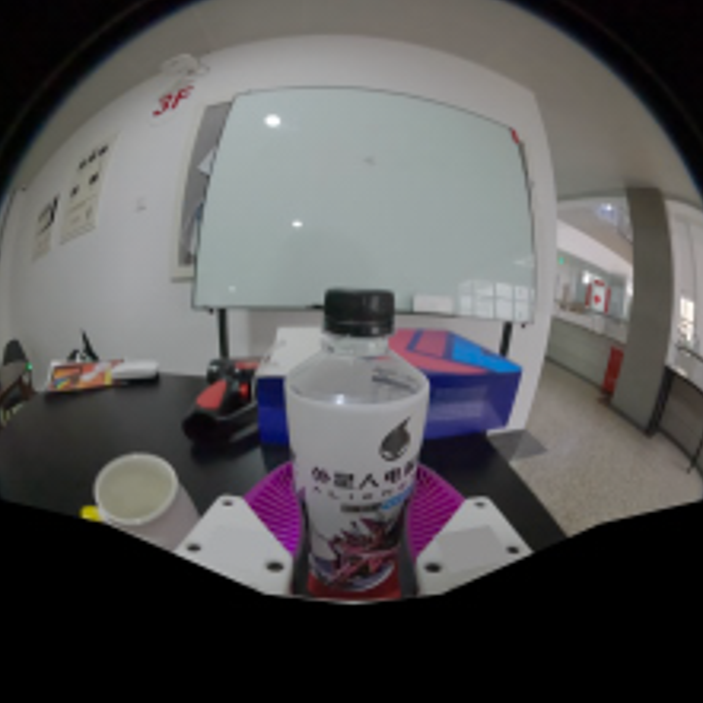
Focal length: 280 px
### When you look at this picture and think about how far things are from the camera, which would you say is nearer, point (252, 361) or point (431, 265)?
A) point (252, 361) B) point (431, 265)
A)

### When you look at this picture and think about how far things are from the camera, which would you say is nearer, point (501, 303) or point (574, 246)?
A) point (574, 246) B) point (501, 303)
B)

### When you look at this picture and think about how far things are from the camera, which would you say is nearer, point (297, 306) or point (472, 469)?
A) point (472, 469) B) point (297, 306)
A)

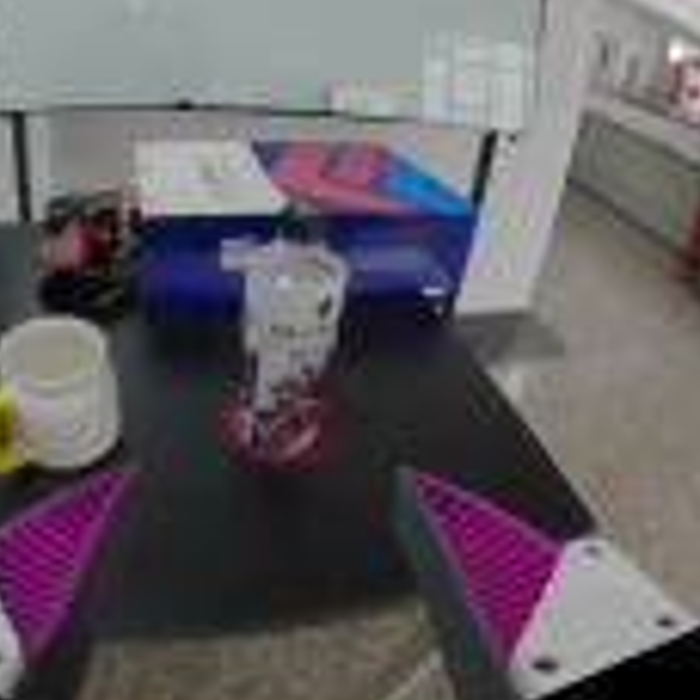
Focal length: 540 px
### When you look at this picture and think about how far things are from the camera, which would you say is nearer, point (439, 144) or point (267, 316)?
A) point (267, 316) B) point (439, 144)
A)

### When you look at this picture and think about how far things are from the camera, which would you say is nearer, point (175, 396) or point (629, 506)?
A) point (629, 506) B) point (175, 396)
B)

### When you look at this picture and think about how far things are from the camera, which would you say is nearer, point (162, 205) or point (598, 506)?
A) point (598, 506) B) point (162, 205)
B)

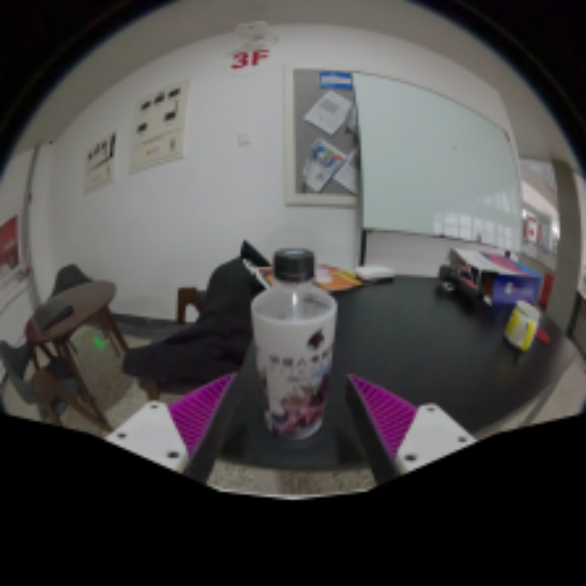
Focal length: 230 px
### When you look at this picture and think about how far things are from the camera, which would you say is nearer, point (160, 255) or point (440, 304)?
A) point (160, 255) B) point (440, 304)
B)

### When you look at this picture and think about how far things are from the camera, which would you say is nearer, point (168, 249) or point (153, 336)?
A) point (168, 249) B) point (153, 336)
A)

